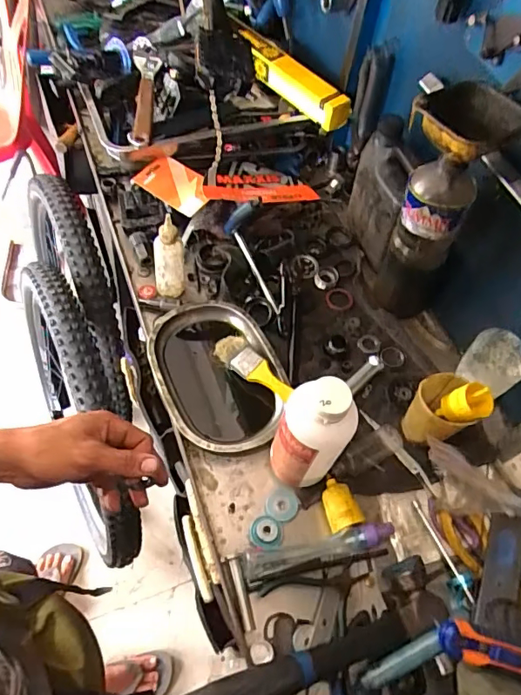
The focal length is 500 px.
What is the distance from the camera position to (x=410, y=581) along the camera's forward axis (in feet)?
1.72

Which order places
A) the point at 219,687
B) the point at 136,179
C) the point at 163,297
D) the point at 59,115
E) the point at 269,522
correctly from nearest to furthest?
the point at 219,687 < the point at 269,522 < the point at 163,297 < the point at 136,179 < the point at 59,115

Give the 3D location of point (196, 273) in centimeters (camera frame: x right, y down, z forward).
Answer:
(-9.7, -11.3, 75.8)

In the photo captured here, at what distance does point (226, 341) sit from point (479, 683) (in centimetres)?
45.8

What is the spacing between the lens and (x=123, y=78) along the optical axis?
2.804 ft

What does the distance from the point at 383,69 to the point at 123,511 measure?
0.84m

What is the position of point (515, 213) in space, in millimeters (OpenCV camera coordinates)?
(300, -157, 586)

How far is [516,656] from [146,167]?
31.29 inches

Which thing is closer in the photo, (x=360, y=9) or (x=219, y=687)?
(x=219, y=687)

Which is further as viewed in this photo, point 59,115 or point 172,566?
point 172,566

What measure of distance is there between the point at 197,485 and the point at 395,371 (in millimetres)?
308

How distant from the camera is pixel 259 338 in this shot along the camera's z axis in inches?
26.65

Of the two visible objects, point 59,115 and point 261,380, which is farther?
point 59,115

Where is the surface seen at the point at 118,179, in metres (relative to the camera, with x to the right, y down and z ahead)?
(-0.241, -0.284, 0.843)

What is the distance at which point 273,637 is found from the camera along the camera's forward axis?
1.677ft

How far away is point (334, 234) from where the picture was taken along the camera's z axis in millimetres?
806

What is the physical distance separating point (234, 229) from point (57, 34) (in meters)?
0.68

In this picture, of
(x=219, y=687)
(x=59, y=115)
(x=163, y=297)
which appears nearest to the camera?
(x=219, y=687)

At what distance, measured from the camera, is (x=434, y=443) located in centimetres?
56.5

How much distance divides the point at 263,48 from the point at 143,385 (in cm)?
64.4

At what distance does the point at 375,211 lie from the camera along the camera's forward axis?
0.73m

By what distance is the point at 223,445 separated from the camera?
58.9 cm

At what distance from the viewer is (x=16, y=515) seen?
4.154 feet
